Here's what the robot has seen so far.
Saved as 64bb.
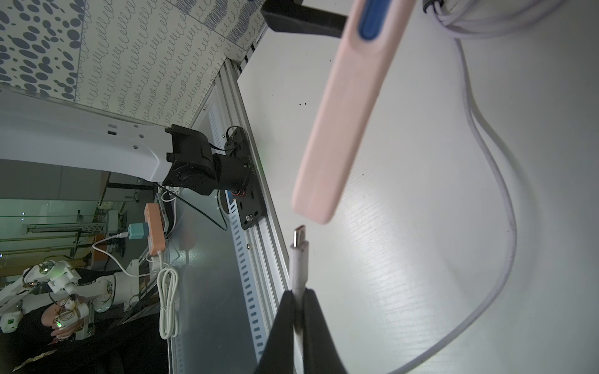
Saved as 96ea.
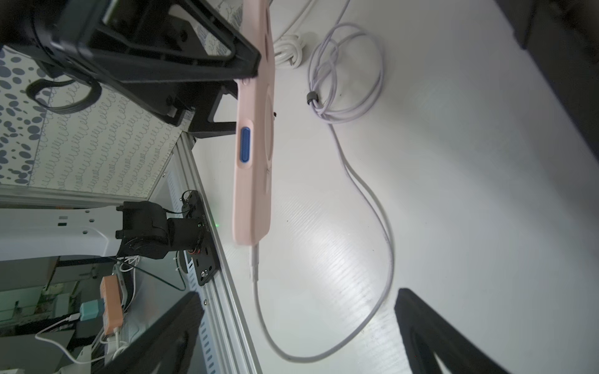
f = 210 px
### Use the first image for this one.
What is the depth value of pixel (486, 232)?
Around 18 cm.

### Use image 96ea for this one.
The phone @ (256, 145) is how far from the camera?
Around 12 cm.

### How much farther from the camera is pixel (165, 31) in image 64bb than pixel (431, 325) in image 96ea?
39 cm.

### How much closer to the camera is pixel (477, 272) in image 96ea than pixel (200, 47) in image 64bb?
33 cm.

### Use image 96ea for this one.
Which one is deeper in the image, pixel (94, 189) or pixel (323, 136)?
Pixel (94, 189).

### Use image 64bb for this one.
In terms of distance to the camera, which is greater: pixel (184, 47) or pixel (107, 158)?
Pixel (184, 47).

